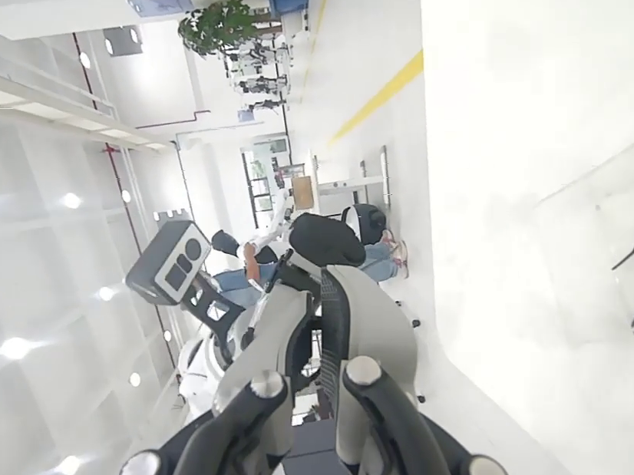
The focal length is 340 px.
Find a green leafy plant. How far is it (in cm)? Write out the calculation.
Location: (214, 29)
Edges: (183, 41), (255, 13)
Span in pixels = sqrt((255 - 183)^2 + (41 - 13)^2) = 77 px
Actual span: about 110.2 cm
Depth = focal length * actual span / span in pixels = 340 * 110.2 / 77 = 486.6 cm
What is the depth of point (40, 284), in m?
4.42
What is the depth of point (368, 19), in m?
2.50
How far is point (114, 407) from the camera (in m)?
5.08
